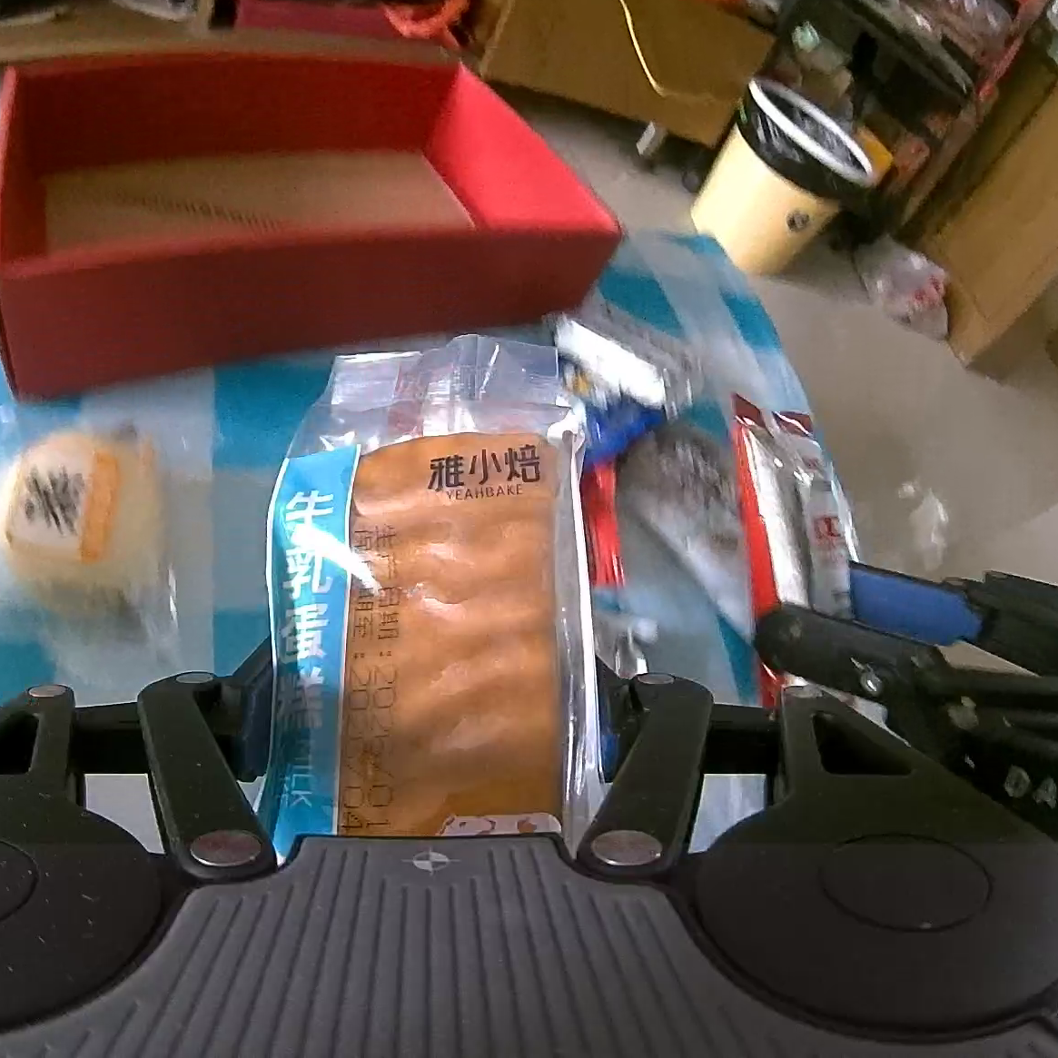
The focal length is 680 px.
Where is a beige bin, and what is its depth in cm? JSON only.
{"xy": [751, 211], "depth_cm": 95.7}
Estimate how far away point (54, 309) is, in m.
0.217
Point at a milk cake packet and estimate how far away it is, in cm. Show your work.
Location: (429, 559)
Edge pixels: (270, 599), (585, 586)
Size in the image = sqrt((585 - 270)**2 + (599 - 586)**2) = 315 px
Actual size ~ 6.1 cm
Distance from the camera = focal length * actual size / size in the image = 680 * 6.1 / 315 = 13.2 cm
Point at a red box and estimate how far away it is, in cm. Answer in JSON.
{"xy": [202, 207], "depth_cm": 33.8}
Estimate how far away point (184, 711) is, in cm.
8.9
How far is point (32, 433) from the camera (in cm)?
23.9
